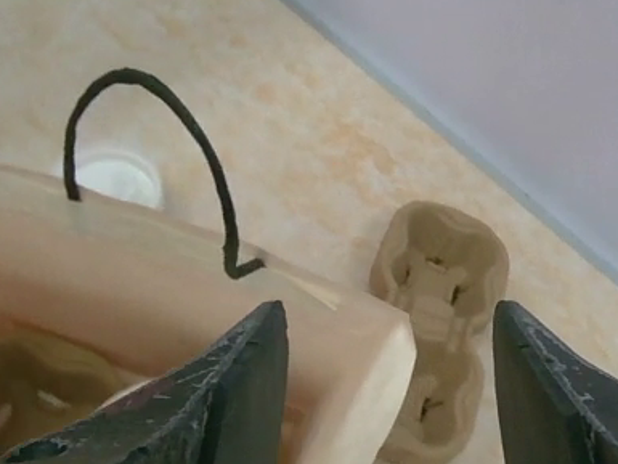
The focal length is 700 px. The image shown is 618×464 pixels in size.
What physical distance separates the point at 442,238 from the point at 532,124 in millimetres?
188

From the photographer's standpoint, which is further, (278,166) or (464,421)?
(278,166)

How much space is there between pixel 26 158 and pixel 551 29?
472mm

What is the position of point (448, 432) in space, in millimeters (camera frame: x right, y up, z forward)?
(100, -142, 485)

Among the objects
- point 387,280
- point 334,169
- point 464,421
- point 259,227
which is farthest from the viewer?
point 334,169

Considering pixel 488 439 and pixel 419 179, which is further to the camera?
pixel 419 179

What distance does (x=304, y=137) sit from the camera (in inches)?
27.27

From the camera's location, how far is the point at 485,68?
2.254 feet

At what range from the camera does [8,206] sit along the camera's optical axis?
0.33 m

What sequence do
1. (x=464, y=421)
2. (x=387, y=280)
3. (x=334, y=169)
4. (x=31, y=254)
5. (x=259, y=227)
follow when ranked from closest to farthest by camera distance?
(x=31, y=254) → (x=464, y=421) → (x=387, y=280) → (x=259, y=227) → (x=334, y=169)

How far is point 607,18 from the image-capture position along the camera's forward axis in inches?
22.45

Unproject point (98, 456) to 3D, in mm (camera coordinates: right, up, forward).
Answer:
(-21, -23, 73)

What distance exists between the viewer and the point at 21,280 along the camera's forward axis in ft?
1.19

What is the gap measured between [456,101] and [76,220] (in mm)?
496

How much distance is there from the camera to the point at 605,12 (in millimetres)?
568

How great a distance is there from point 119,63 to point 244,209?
0.650 ft

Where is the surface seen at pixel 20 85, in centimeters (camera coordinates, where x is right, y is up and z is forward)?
(-25.2, 13.0, 65.3)

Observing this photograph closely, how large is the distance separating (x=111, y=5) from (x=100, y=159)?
199 millimetres

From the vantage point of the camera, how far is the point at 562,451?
0.08 metres

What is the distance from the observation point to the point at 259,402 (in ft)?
0.37

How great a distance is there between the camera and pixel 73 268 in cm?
35.7

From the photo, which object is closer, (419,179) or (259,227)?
(259,227)

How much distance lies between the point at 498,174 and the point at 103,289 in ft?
1.58
